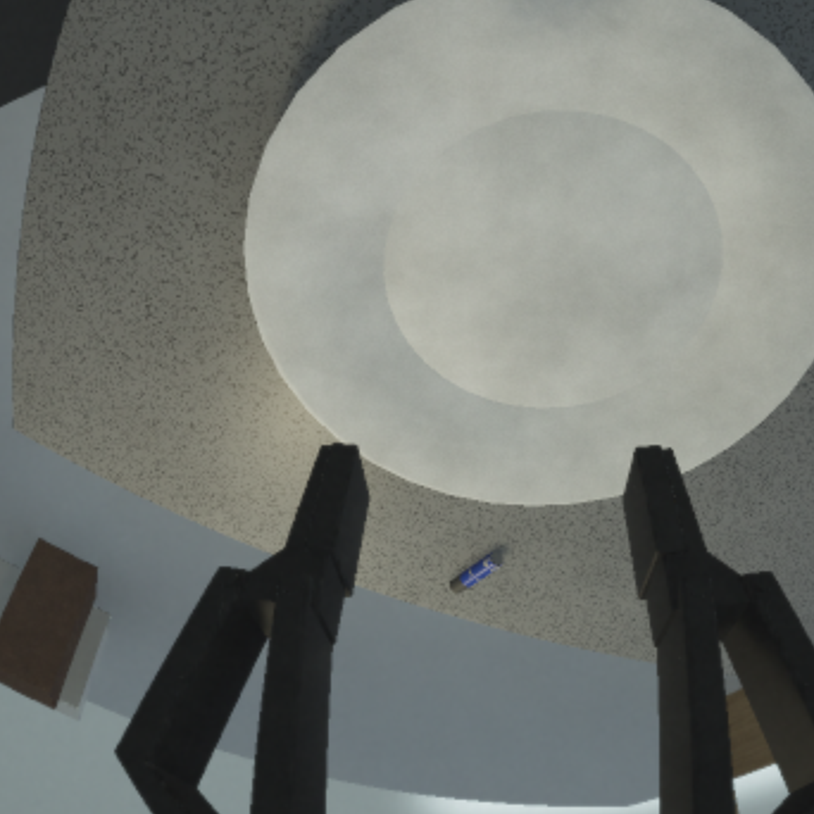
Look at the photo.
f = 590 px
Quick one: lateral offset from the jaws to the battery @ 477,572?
1.1 cm left.

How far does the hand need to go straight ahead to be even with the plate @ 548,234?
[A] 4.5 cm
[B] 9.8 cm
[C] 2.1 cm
B

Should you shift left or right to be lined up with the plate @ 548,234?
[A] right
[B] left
A

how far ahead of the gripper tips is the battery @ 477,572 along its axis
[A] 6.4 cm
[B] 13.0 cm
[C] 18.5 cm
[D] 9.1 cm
D

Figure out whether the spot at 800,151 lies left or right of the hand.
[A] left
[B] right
B

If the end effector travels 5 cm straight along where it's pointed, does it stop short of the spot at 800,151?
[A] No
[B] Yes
B

